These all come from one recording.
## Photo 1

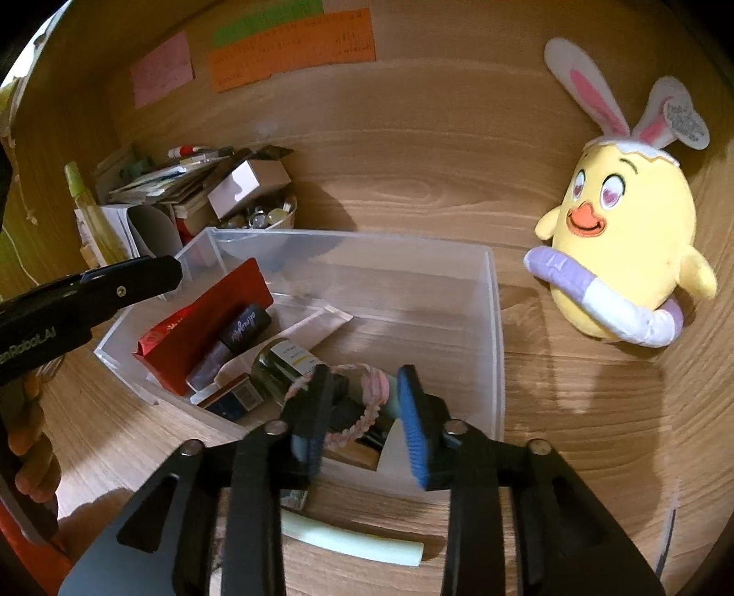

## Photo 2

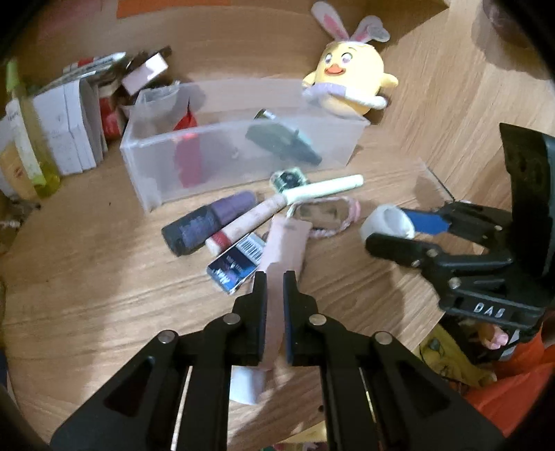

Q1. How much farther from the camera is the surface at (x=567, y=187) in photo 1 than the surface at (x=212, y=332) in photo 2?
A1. 16.3 centimeters

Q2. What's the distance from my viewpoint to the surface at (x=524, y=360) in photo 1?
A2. 20.0 centimeters

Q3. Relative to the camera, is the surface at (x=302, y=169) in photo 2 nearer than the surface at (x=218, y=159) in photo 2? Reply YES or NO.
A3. NO

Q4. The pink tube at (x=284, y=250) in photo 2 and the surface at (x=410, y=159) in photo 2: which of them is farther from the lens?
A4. the surface at (x=410, y=159) in photo 2

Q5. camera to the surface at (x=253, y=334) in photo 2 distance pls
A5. 7.4 centimeters

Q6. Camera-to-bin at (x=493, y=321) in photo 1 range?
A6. 13.8 centimeters

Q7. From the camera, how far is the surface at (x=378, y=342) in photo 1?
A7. 23.0 centimeters

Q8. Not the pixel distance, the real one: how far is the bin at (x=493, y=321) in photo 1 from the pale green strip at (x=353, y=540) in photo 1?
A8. 14.2 centimeters

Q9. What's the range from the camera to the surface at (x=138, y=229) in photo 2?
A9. 16.9 centimeters

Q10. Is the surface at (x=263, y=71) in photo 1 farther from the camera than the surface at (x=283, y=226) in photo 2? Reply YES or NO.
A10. YES

